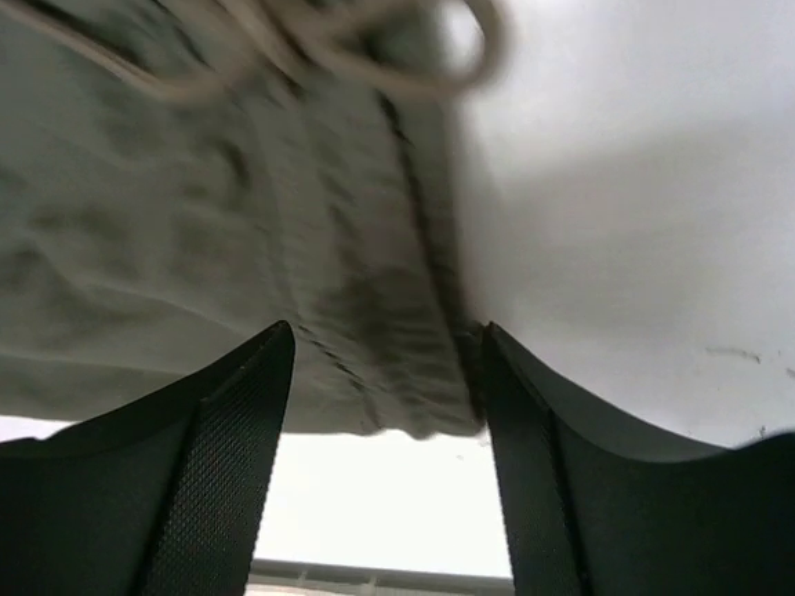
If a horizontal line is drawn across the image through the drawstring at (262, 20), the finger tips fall below it.
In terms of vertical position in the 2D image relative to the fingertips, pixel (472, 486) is further down.
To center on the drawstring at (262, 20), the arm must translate left.
